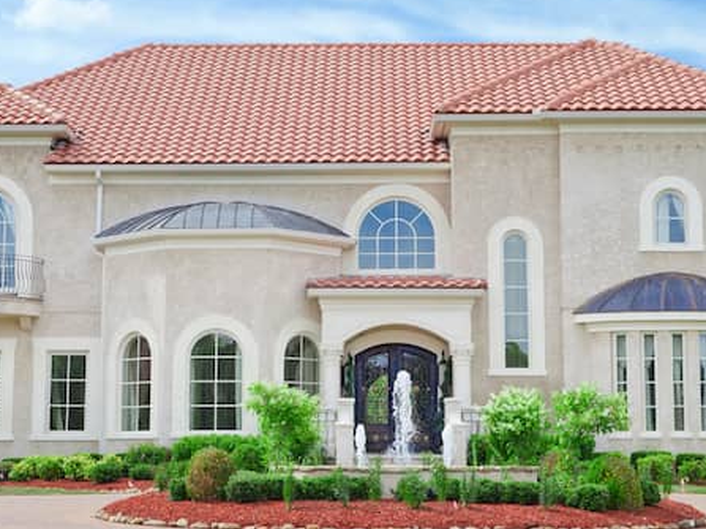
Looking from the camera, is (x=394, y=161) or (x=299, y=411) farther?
(x=394, y=161)

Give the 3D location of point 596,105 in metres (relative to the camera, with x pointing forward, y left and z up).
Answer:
(28.81, -5.12, 3.36)

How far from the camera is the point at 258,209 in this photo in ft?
95.1

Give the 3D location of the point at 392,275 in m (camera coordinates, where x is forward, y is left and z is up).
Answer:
(29.58, -0.85, -0.24)

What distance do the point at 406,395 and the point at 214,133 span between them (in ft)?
24.8

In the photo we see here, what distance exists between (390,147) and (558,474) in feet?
41.2

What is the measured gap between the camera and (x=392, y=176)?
3044 cm

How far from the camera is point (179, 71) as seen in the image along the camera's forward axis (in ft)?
114

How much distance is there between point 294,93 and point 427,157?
15.6 ft

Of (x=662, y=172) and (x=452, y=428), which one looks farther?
(x=662, y=172)

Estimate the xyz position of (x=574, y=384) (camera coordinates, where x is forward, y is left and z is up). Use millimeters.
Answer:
(28468, -4574, -2481)

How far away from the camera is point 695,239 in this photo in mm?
28983

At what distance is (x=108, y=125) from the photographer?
3184 cm

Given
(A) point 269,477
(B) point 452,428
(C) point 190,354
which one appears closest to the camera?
(A) point 269,477

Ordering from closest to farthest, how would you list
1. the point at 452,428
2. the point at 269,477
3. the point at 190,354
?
the point at 269,477, the point at 452,428, the point at 190,354

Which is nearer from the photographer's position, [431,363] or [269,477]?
[269,477]

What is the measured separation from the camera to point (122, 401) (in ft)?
95.5

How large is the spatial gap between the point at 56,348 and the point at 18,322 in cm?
101

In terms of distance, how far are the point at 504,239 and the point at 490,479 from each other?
1056 centimetres

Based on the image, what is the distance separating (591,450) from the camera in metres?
25.3

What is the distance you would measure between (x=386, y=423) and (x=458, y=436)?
5.21 metres

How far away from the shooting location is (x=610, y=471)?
62.1ft

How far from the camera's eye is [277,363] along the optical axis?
2815 centimetres
